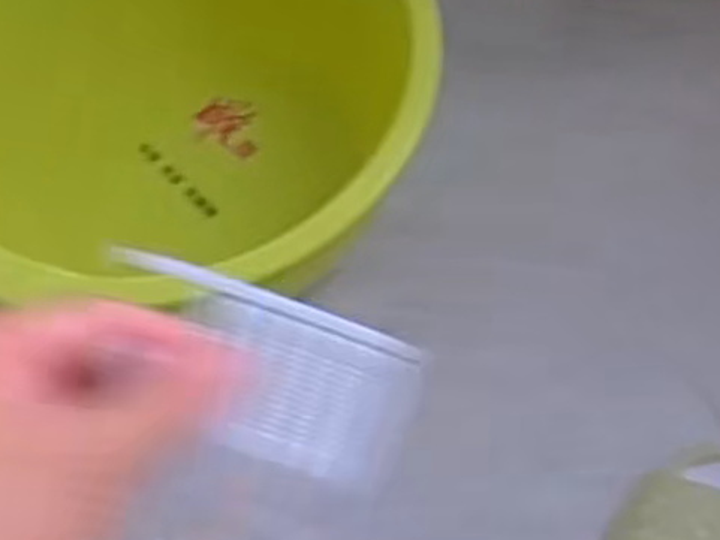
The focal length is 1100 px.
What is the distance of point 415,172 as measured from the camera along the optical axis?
101.7cm

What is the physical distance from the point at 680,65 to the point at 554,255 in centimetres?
20.8

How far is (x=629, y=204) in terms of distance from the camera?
37.64 inches

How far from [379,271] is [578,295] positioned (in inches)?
7.01

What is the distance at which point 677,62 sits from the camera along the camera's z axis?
38.20 inches

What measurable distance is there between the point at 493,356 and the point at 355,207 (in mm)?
275

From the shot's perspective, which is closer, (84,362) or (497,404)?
(84,362)

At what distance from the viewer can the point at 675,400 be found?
891mm

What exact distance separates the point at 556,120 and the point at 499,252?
0.134 metres

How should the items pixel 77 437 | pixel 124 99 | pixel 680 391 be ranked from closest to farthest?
pixel 77 437
pixel 680 391
pixel 124 99

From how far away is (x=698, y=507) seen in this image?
77.8 cm

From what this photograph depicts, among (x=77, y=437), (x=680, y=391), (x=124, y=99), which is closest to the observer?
(x=77, y=437)

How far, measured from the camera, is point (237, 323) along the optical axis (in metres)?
0.305

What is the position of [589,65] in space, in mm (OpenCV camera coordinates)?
(213, -190, 997)

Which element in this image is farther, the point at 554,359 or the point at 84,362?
the point at 554,359

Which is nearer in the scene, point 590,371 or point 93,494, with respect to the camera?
point 93,494

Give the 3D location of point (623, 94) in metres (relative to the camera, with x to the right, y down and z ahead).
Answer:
(0.241, -0.160, 0.980)

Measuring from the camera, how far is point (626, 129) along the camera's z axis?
973 millimetres

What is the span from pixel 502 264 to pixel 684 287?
16.3cm

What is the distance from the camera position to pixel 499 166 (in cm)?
100.3

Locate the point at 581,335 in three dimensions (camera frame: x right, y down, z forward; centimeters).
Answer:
(19.1, 5.7, 93.9)

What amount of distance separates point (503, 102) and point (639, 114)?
12.7 centimetres

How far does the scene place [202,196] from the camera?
970 millimetres
